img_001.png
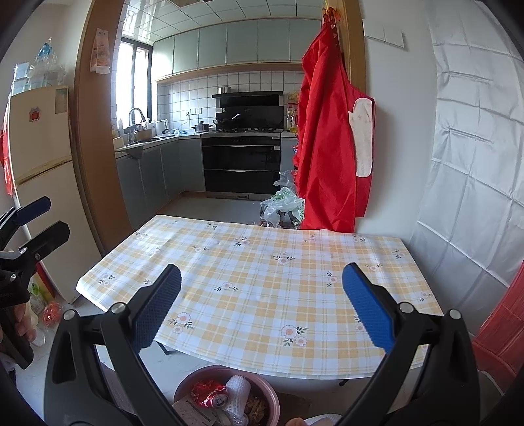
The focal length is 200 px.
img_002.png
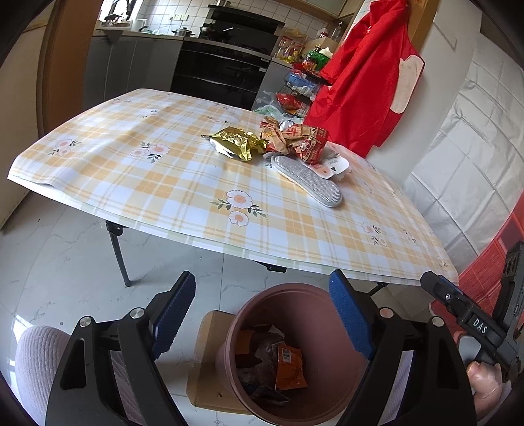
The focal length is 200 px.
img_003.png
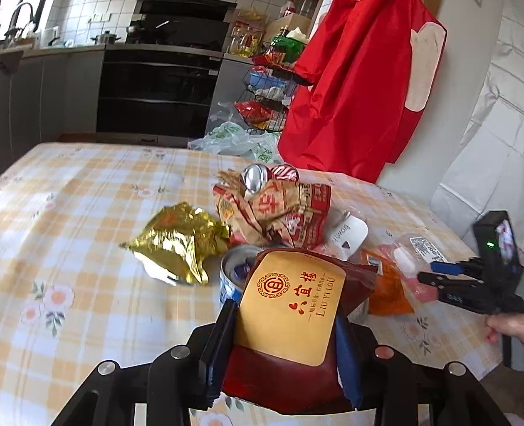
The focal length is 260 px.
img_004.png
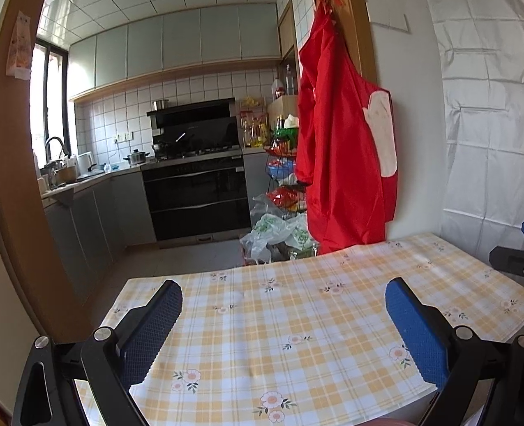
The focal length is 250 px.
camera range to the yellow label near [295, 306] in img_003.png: 10.7 centimetres
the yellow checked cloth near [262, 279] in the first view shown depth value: 58.8 centimetres
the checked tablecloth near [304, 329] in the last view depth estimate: 53.6 centimetres
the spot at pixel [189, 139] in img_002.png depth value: 36.2 centimetres
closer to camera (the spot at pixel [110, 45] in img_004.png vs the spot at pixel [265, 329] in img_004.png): the spot at pixel [265, 329] in img_004.png
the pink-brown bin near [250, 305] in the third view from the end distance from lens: 28.4 centimetres
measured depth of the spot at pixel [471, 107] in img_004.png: 65.1 centimetres
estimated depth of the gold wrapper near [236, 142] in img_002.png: 37.2 centimetres
